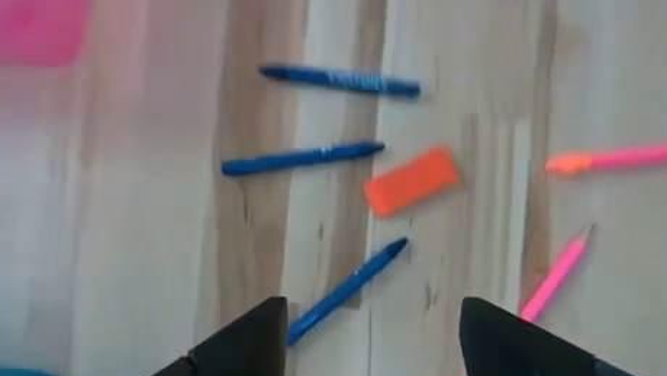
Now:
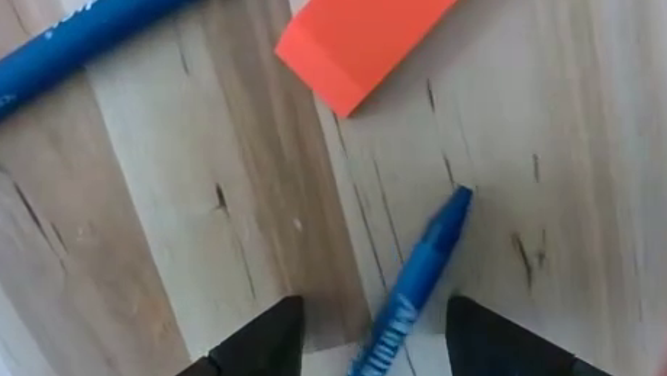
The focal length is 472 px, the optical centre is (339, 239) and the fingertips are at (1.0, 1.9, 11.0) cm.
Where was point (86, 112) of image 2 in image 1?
[284, 181]
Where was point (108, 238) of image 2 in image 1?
[270, 230]
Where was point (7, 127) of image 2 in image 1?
[253, 175]
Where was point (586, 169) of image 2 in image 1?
[460, 266]
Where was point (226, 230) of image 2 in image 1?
[318, 248]
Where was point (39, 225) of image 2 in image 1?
[246, 215]
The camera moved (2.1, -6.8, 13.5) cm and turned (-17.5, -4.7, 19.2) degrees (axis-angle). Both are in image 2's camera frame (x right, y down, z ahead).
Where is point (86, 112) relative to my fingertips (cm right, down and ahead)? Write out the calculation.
In image 1: (284, 181)
Lens distortion: small
Without the rotation = (284, 181) rotated by (17.5, 4.7, -19.2) degrees = (277, 45)
Disparity in x = 277 - 86 = 191 px
Pixels from centre = 277 - 339 = -62 px
Depth = (focal length * move right - pixels from centre * move ahead) / disparity = (472 * 2.1 - (-62) * 13.5) / 191 = (991.2 - (-837)) / 191 = 1828.2 / 191 = 9.6 cm
Right of the camera = (x - centre x) * depth / focal length = (86 - 339) * 9.6 / 472 = -5.1 cm
Down from the camera = (y - centre y) * depth / focal length = (112 - 239) * 9.6 / 472 = -2.6 cm
Offset = (right, down, depth) - fingertips = (-5.1, -2.6, 9.6) - (1.0, 1.9, 11.0) = (-6.1, -4.5, -1.4) cm
If I closed now, would that point be between the fingertips? no
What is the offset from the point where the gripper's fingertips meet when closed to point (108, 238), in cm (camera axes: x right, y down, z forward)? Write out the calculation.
In image 1: (270, 230)
Lens distortion: small
Without the rotation = (270, 230) rotated by (17.5, 4.7, -19.2) degrees = (283, 102)
Disparity in x = 283 - 108 = 175 px
Pixels from centre = 283 - 339 = -56 px
Depth = (focal length * move right - pixels from centre * move ahead) / disparity = (472 * 2.1 - (-56) * 13.5) / 175 = (991.2 - (-756)) / 175 = 1747.2 / 175 = 10.0 cm
Right of the camera = (x - centre x) * depth / focal length = (108 - 339) * 10.0 / 472 = -4.9 cm
Down from the camera = (y - centre y) * depth / focal length = (238 - 239) * 10.0 / 472 = 0.0 cm
Offset = (right, down, depth) - fingertips = (-4.9, 0.0, 10.0) - (1.0, 1.9, 11.0) = (-5.9, -1.9, -1.0) cm
If I closed now, would that point be between the fingertips? no
